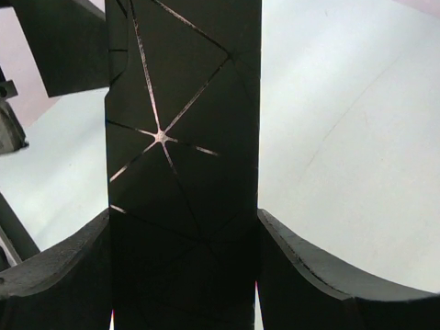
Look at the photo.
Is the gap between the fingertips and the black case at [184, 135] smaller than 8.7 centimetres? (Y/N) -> Y.
